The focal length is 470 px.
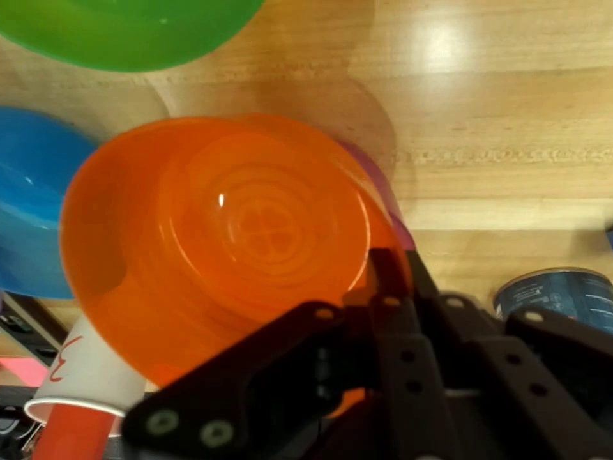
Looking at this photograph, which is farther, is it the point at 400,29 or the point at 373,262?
the point at 400,29

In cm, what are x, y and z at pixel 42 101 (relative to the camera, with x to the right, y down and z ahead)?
(-12.7, -6.2, 22.7)

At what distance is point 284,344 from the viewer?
105 mm

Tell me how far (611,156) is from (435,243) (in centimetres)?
10.2

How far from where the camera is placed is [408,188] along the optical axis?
25.1 cm

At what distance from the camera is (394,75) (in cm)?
19.9

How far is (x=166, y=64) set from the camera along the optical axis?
150mm

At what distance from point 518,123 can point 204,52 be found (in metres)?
0.145

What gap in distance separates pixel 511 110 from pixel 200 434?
18.9cm

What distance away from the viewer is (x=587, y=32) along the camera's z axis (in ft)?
0.583

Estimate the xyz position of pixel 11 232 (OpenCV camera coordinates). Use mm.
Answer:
(-185, 2, 297)

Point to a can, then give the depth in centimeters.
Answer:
(561, 296), 28.3 centimeters

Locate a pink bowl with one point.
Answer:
[375,172]

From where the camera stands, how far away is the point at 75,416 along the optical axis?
31.3 cm

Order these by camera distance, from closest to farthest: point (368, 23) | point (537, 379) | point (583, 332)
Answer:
1. point (537, 379)
2. point (583, 332)
3. point (368, 23)

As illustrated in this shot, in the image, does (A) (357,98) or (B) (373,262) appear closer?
(B) (373,262)

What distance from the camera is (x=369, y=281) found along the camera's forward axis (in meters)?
0.158

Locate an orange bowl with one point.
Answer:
[261, 230]

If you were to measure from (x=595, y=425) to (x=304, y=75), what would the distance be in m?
0.168

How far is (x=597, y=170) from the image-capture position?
230 millimetres
